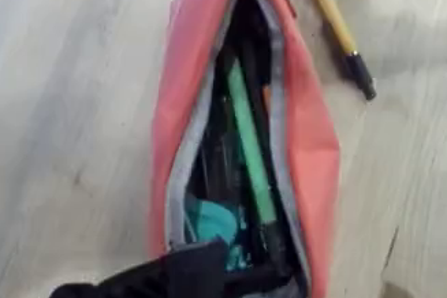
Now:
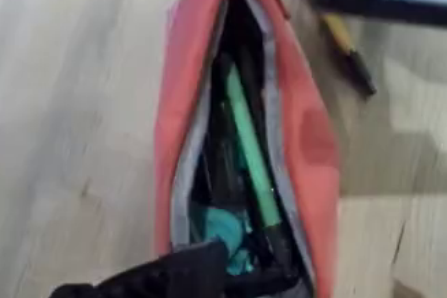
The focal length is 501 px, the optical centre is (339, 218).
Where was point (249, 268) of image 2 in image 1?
[242, 265]
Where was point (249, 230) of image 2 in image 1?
[244, 226]
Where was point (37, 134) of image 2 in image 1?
[32, 117]
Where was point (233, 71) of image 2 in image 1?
[235, 67]
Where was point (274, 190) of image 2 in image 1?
[272, 188]
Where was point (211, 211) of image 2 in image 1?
[206, 205]
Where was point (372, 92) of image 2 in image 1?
[372, 95]
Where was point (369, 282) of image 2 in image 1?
[360, 284]
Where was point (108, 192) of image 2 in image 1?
[102, 180]
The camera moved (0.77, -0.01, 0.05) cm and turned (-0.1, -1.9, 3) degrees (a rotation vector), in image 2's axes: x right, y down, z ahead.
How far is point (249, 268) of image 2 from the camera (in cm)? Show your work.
Match in image 1: (242, 265)
Lens distortion: small
Without the rotation = (242, 265) rotated by (0.1, 1.9, -3) degrees = (262, 268)
Shift in x = 262 - 249 = 13 px
Pixels from centre = 262 - 339 = -77 px
Depth = (focal length · move right - pixels from centre · move ahead) / shift = (501 · 0.77 - (-77) · 0.05) / 13 = (385.77 - (-3.85)) / 13 = 389.62 / 13 = 30.0 cm
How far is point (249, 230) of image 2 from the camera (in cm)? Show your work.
Match in image 1: (244, 226)
Lens distortion: small
Without the rotation = (244, 226) rotated by (0.1, 1.9, -3) degrees = (262, 230)
Shift in x = 262 - 249 = 13 px
Pixels from centre = 262 - 339 = -77 px
Depth = (focal length · move right - pixels from centre · move ahead) / shift = (501 · 0.77 - (-77) · 0.05) / 13 = (385.77 - (-3.85)) / 13 = 389.62 / 13 = 30.0 cm
